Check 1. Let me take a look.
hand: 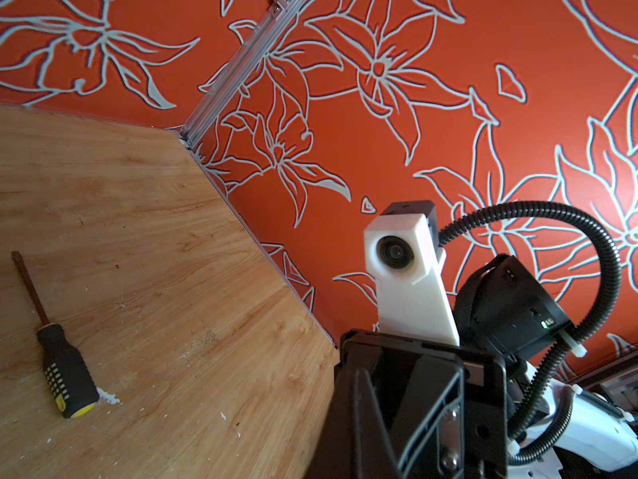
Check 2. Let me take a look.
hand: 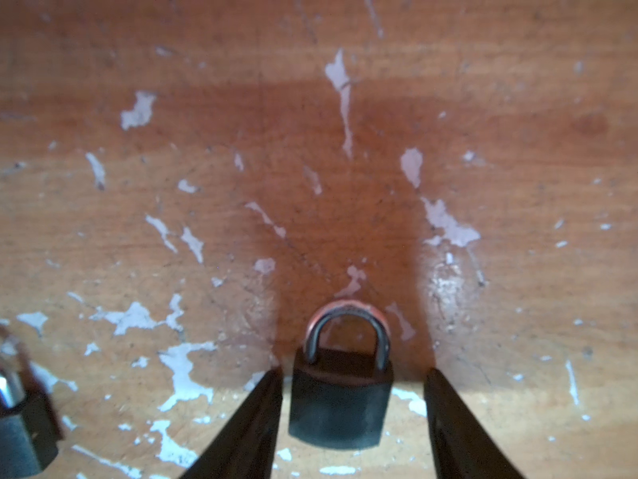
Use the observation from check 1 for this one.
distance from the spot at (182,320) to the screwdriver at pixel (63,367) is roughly 14.5 cm
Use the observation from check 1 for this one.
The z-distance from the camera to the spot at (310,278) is 73.8 cm.
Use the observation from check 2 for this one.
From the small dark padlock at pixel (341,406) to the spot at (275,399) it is 2.2 cm.
